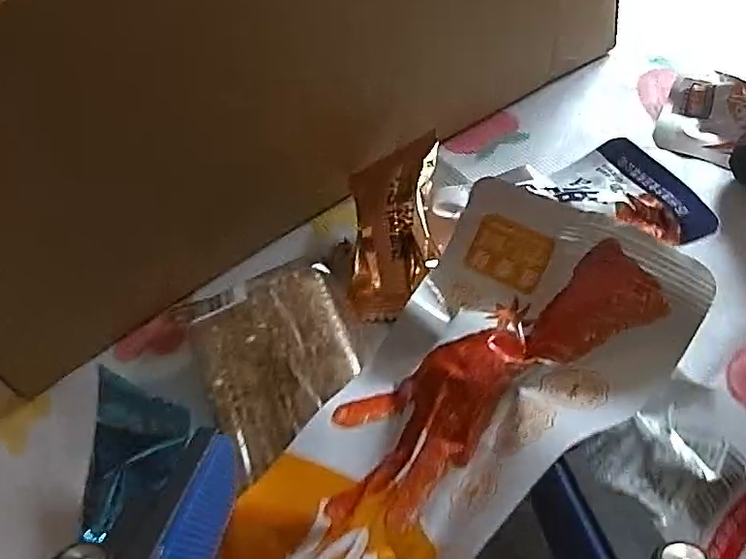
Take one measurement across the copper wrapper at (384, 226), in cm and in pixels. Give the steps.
Actual span ≈ 2.2 cm
Edge pixels: (356, 226), (427, 227)
Span in pixels = √((427 − 356)² + (227 − 226)²) = 71 px
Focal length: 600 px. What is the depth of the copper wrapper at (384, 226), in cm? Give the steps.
Distance from the camera = focal length × actual span / span in pixels = 600 × 2.2 / 71 = 18.6 cm
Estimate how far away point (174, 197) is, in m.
0.177
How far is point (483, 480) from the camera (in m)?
0.108
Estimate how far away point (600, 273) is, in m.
0.127
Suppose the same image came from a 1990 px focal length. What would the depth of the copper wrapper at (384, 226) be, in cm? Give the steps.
Distance from the camera = focal length × actual span / span in pixels = 1990 × 2.2 / 71 = 61.7 cm
